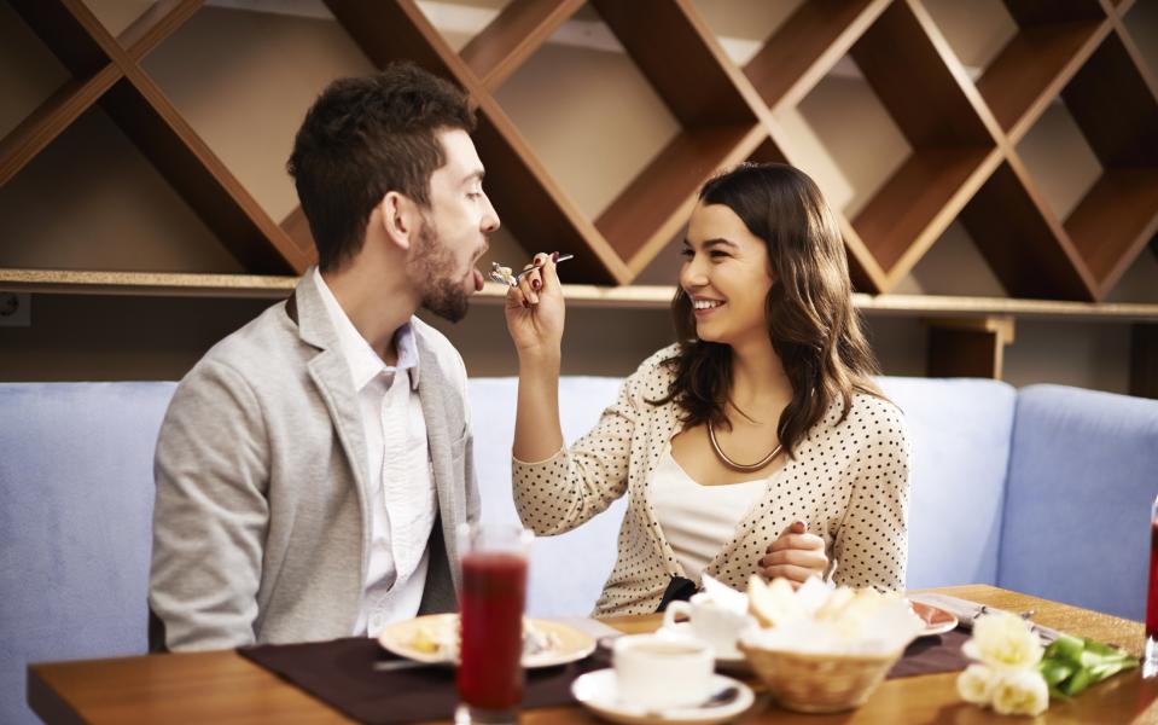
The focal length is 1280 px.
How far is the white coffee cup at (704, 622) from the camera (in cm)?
119.7
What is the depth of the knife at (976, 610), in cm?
149.5
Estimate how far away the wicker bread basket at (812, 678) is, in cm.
108.3
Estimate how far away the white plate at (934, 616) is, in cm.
142.6
